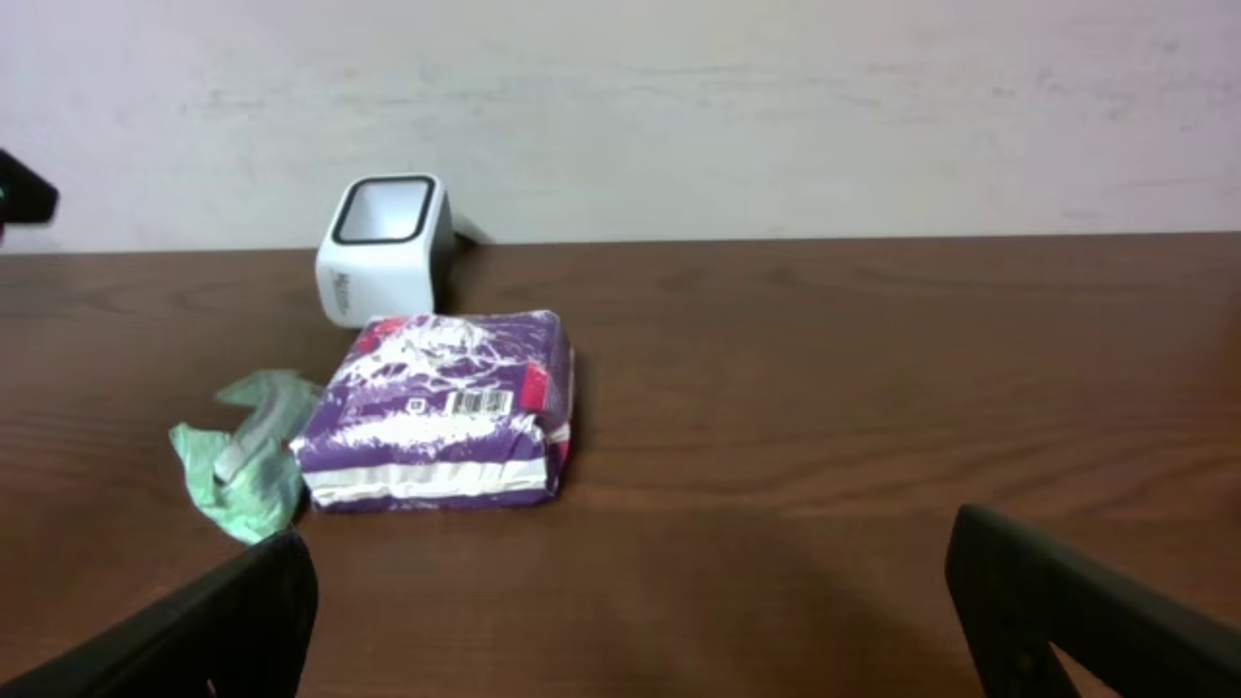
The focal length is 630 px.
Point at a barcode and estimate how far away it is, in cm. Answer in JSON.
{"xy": [472, 400], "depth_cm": 31.2}
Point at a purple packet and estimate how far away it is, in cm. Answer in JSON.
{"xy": [437, 427], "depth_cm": 30.2}
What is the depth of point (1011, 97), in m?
0.53
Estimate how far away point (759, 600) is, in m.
0.28
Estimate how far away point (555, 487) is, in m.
0.33
